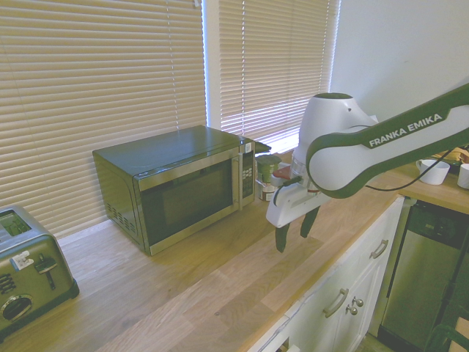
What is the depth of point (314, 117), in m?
0.51
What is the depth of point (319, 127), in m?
0.51
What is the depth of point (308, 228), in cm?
69.2
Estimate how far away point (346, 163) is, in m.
0.40
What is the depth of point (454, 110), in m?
0.32
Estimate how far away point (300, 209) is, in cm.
59.7
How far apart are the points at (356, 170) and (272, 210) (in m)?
0.21
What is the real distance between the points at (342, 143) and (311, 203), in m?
0.24
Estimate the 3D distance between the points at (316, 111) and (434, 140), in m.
0.20
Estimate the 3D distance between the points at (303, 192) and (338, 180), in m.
0.16
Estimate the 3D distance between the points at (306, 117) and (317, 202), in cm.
20.5
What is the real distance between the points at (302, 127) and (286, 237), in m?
0.24
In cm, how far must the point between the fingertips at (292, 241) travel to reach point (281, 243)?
5.7
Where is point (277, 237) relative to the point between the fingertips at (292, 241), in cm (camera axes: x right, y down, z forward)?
-4.1, -2.0, -4.5
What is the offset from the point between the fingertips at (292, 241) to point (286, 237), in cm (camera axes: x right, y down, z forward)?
-2.4, -2.2, -5.7
